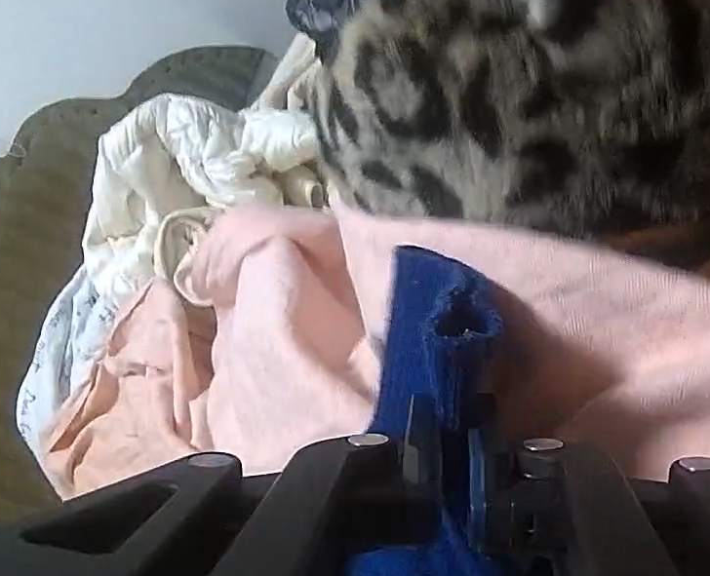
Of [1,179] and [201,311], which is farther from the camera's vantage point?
[1,179]

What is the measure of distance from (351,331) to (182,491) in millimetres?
176

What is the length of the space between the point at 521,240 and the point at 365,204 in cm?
5.4

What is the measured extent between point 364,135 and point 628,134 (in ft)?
0.236

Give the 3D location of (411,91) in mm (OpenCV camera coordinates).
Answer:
(13, -49, 176)

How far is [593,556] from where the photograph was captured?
6.7 cm

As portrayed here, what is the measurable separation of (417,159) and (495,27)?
0.039m

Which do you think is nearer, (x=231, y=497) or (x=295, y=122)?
(x=231, y=497)

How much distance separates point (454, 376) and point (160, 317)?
1.493 feet

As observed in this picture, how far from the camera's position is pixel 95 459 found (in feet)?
2.321

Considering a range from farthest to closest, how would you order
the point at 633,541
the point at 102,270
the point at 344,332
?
the point at 102,270
the point at 344,332
the point at 633,541

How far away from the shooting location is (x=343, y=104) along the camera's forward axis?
195 mm

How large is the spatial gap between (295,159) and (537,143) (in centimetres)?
45.1

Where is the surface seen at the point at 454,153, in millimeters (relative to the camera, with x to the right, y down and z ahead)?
(24, -33, 173)

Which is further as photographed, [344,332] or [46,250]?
[46,250]

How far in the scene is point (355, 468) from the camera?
0.315 feet

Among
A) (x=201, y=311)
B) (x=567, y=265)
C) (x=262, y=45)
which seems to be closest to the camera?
(x=567, y=265)

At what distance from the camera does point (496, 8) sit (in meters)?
0.160

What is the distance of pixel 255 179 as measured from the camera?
1.995 ft

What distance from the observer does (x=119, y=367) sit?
648 mm

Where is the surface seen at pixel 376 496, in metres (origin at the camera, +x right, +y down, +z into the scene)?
(0.003, 0.028, 0.095)

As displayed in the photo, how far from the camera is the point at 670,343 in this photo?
0.146m

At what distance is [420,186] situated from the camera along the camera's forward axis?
7.21 inches
